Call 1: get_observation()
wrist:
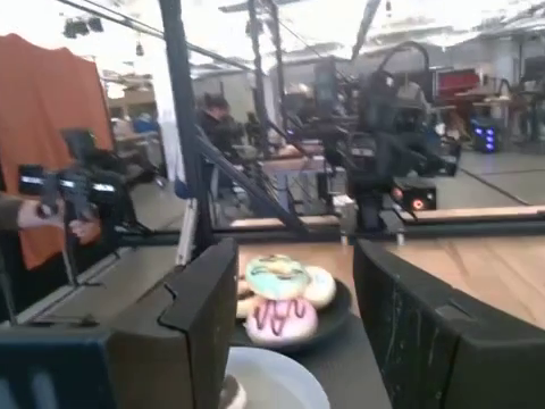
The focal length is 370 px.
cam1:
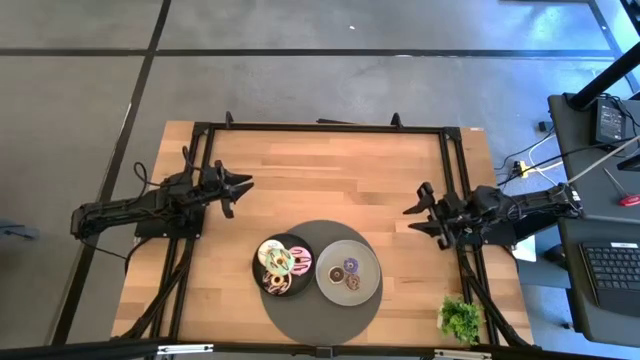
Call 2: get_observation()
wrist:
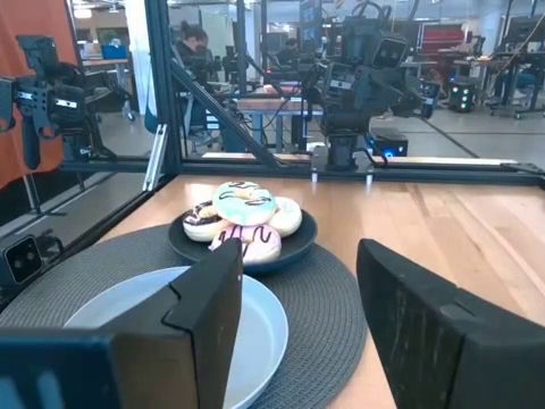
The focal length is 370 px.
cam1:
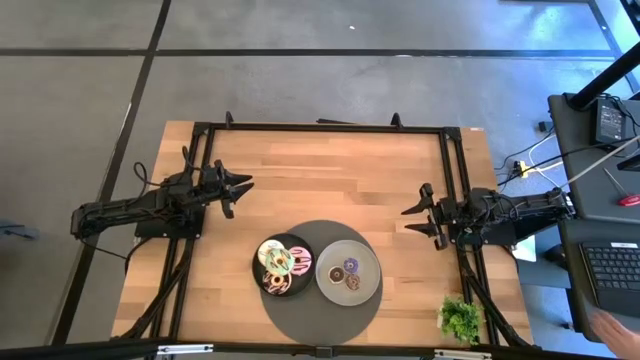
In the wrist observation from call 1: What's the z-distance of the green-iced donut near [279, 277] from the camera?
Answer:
Approximately 467 mm.
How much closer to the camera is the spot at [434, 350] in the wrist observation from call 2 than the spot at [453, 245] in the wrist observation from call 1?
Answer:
612 mm.
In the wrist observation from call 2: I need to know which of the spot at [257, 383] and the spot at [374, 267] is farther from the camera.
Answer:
The spot at [257, 383].
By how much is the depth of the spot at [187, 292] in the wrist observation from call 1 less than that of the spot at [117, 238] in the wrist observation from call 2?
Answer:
460 mm.
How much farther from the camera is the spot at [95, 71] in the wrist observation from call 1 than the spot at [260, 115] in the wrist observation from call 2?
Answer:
996 mm.
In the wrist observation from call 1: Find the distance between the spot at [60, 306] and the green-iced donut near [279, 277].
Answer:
Approximately 3227 mm.
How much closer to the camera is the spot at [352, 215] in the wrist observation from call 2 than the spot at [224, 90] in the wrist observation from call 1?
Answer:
3004 mm.
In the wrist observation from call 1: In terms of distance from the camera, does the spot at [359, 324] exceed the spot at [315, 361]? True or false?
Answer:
True.
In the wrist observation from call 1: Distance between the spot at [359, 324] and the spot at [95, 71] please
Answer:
Approximately 3518 mm.
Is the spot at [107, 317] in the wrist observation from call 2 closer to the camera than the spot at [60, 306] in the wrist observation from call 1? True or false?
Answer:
True.
